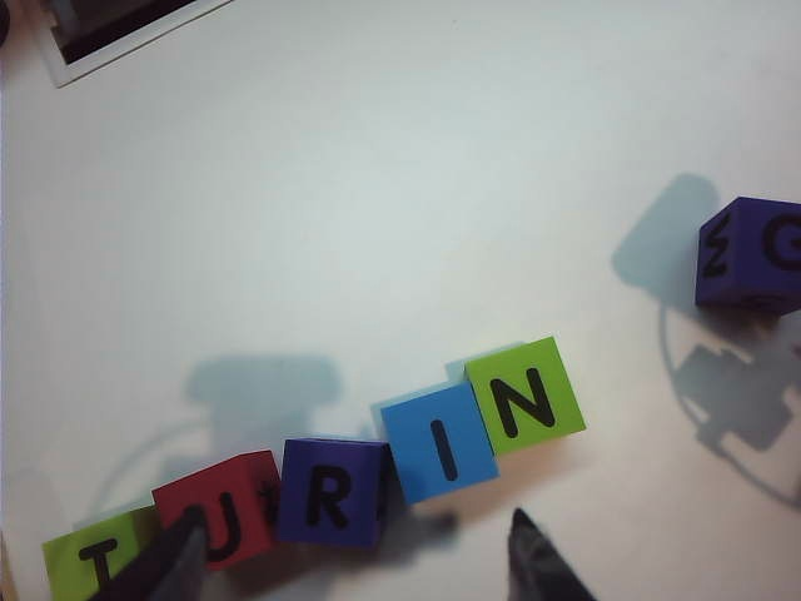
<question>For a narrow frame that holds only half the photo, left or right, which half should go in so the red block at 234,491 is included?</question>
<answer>left</answer>
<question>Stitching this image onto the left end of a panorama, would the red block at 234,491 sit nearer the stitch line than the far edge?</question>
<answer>no</answer>
